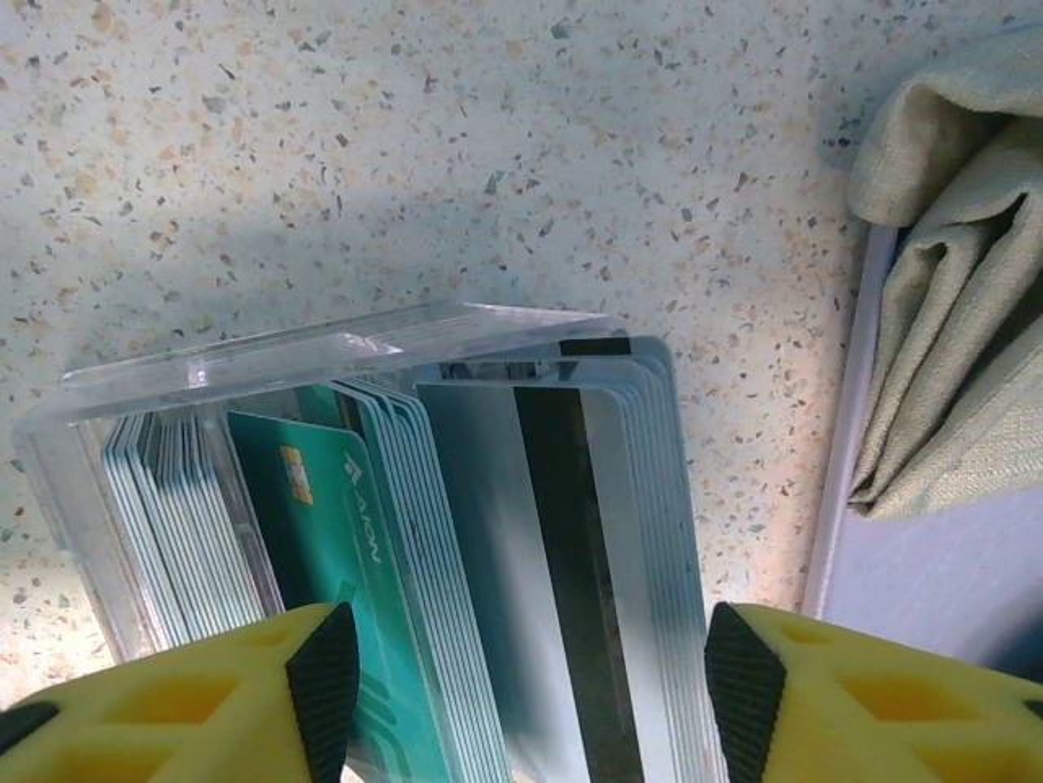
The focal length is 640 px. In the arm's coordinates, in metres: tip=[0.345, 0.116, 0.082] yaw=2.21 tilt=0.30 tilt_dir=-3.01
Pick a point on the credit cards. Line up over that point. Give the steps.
Credit cards: pixel (554, 557)
Going straight down, the gripper lands at: (521, 592)
Error right in the image ≈ 0.005 m
Error up in the image ≈ 0.007 m
Image right, in the arm's axes = (cos(yaw), sin(yaw)) = (cos(2.21), sin(2.21)) = (-0.597, 0.803)
Image up, in the arm's axes = (-sin(yaw), cos(yaw)) = (-0.803, -0.597)
Move = error right × image right + error up × image up = 0.005 × (-0.597, 0.803) + 0.007 × (-0.803, -0.597) = (-0.009, 0.000) m
Goal = tip + move = (0.345, 0.116) + (-0.009, 0.000) = (0.336, 0.116) m
Distance to move = √((-0.009)² + 0.000²) = 0.009 m
Already lined up (within 0.02 m)? 0.009 < 0.02, so yes
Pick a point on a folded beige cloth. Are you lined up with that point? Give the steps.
Folded beige cloth: pixel (954, 278)
Going straight down, the gripper lands at: (521, 592)
Error right in the image ≈ 0.096 m
Error up in the image ≈ 0.050 m
Image right, in the arm's axes = (cos(yaw), sin(yaw)) = (cos(2.21), sin(2.21)) = (-0.597, 0.803)
Image up, in the arm's axes = (-sin(yaw), cos(yaw)) = (-0.803, -0.597)
Move = error right × image right + error up × image up = 0.096 × (-0.597, 0.803) + 0.050 × (-0.803, -0.597) = (-0.097, 0.047) m
Goal = tip + move = (0.345, 0.116) + (-0.097, 0.047) = (0.248, 0.163) m
Distance to move = √((-0.097)² + 0.047²) = 0.108 m
Lined up (within 0.02 m)? 0.108 ≥ 0.02, so no
